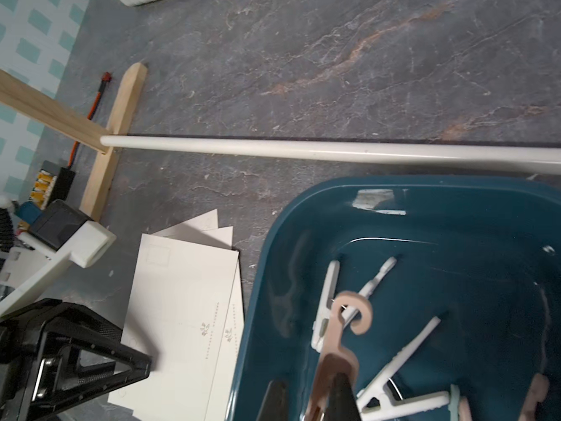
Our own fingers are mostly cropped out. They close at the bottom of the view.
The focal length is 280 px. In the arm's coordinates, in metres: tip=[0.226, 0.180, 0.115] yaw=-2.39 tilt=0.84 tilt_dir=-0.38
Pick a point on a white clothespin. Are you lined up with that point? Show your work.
White clothespin: pixel (392, 409)
Where the gripper would land if it went straight down: (305, 402)
Offset right in the picture ≈ 0.012 m
Offset up in the picture ≈ -0.021 m
Picture right, in the arm's axes = (cos(yaw), sin(yaw)) = (cos(-2.39), sin(-2.39)) = (-0.731, -0.683)
Picture up, in the arm's axes = (-sin(yaw), cos(yaw)) = (0.683, -0.731)
Move = offset right × picture right + offset up × picture up = 0.012 × (-0.731, -0.683) + (-0.021) × (0.683, -0.731) = (-0.023, 0.007) m
Goal = tip + move = (0.226, 0.180) + (-0.023, 0.007) = (0.203, 0.187) m
Length of the move = √((-0.023)² + 0.007²) = 0.024 m
Lined up (within 0.02 m)? 0.024 ≥ 0.02, so no
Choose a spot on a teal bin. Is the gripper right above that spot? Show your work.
Teal bin: pixel (538, 283)
Where the gripper would land if it went straight down: (305, 402)
Offset right in the picture ≈ 0.096 m
Offset up in the picture ≈ 0.046 m
Picture right, in the arm's axes = (cos(yaw), sin(yaw)) = (cos(-2.39), sin(-2.39)) = (-0.731, -0.683)
Picture up, in the arm's axes = (-sin(yaw), cos(yaw)) = (0.683, -0.731)
Move = offset right × picture right + offset up × picture up = 0.096 × (-0.731, -0.683) + 0.046 × (0.683, -0.731) = (-0.039, -0.099) m
Goal = tip + move = (0.226, 0.180) + (-0.039, -0.099) = (0.187, 0.081) m
Length of the move = √((-0.039)² + (-0.099)²) = 0.106 m
Lined up (within 0.02 m)? 0.106 ≥ 0.02, so no
